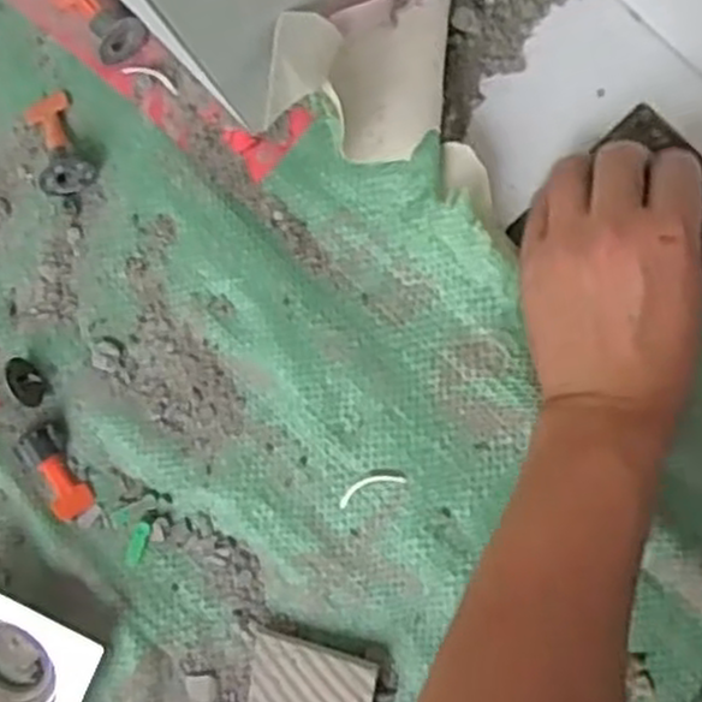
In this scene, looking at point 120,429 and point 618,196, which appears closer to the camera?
point 618,196

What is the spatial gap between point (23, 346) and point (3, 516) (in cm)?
10.4

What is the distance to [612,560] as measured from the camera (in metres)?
0.401

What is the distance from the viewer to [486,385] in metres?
0.518

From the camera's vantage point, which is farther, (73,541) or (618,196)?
(73,541)

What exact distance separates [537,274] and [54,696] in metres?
0.357

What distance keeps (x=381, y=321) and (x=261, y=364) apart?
7.2 centimetres

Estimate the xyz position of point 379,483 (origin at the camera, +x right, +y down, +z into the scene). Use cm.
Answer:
(1.5, 7.4, 52.0)

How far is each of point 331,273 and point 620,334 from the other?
16.1 cm

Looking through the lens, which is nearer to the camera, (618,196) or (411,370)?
(618,196)

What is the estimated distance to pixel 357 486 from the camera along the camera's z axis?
0.521m

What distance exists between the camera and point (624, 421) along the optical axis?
438 mm

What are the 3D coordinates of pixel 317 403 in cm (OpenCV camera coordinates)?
(-2.0, 2.9, 52.3)

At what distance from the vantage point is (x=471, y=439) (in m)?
0.518

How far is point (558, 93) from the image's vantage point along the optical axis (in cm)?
52.4

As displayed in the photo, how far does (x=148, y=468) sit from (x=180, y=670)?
0.119 m

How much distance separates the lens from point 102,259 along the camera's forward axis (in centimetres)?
54.0

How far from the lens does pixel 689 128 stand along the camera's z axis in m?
0.515

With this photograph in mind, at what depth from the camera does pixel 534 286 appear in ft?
1.578

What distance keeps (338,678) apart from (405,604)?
2.16 inches

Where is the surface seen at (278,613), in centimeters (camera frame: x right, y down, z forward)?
(-4.3, 15.1, 53.1)
